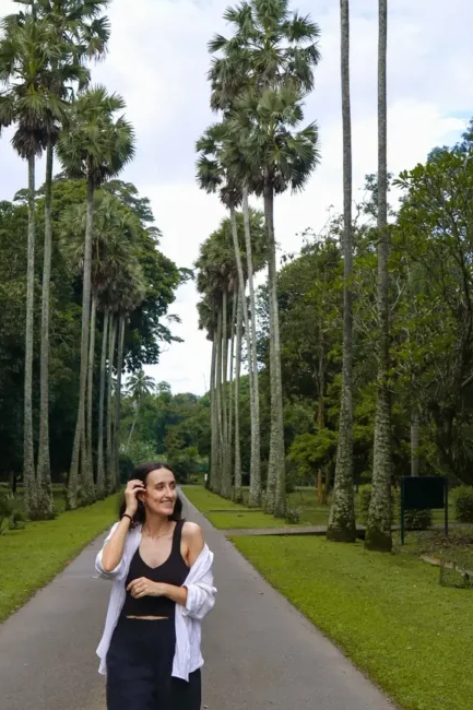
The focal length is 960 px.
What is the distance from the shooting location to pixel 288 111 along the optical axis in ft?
111

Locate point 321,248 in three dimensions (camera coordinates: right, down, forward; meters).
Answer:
(3.86, -4.83, 43.92)

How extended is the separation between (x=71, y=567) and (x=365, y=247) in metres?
22.5

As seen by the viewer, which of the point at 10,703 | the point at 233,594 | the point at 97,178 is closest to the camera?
the point at 10,703

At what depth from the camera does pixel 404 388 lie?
19982 millimetres

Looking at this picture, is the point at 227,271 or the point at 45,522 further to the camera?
the point at 227,271

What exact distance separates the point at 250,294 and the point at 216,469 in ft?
86.1

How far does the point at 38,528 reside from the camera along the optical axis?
2782 centimetres

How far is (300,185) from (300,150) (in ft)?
4.53

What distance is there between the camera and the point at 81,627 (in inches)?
415

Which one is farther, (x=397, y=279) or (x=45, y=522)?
(x=45, y=522)

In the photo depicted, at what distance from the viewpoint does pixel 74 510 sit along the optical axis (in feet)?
126

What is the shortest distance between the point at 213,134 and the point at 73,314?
43.2 ft

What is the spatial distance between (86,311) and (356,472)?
15.5 m

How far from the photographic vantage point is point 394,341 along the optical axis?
2245cm

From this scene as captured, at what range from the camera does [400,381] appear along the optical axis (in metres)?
19.8

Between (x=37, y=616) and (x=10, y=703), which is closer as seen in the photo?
(x=10, y=703)

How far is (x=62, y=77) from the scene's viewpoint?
31.4 metres

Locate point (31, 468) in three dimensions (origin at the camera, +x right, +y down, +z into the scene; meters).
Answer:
(-6.86, 3.78, 31.95)

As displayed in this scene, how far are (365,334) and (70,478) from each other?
1811 cm

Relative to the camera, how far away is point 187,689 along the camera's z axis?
13.6 ft

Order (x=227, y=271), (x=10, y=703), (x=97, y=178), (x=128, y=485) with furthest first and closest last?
(x=227, y=271) → (x=97, y=178) → (x=10, y=703) → (x=128, y=485)

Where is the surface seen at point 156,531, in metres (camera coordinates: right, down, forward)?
(-0.36, 0.80, 4.32)
